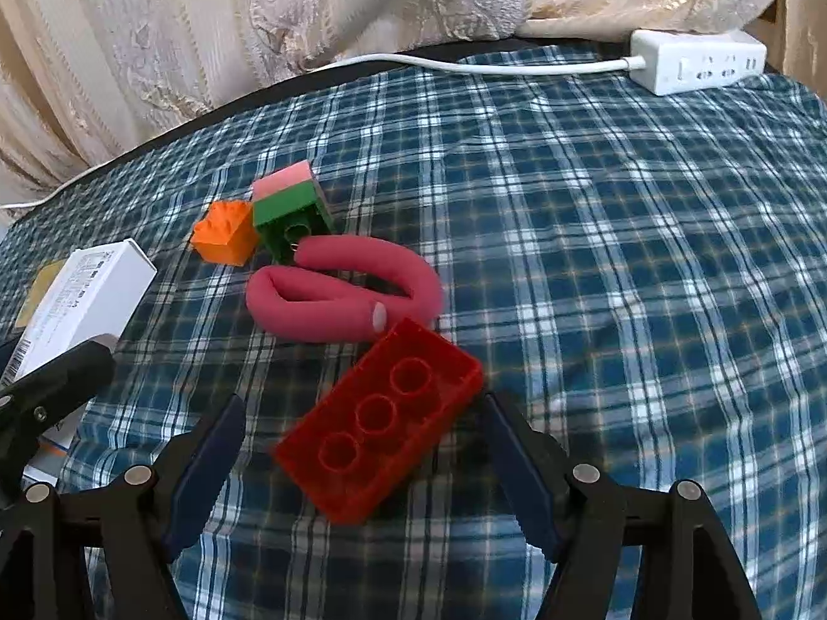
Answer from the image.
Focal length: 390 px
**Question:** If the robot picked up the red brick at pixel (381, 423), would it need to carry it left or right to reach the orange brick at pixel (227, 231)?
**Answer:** left

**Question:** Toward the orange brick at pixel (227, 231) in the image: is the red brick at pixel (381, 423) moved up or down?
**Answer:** up

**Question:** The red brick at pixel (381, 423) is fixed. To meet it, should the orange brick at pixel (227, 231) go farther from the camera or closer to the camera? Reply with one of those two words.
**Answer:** closer

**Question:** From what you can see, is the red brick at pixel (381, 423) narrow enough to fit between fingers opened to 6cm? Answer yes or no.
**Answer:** yes

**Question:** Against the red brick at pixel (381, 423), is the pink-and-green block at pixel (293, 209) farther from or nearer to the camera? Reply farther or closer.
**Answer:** farther

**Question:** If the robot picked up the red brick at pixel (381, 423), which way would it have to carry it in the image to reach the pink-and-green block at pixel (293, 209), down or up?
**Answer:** up

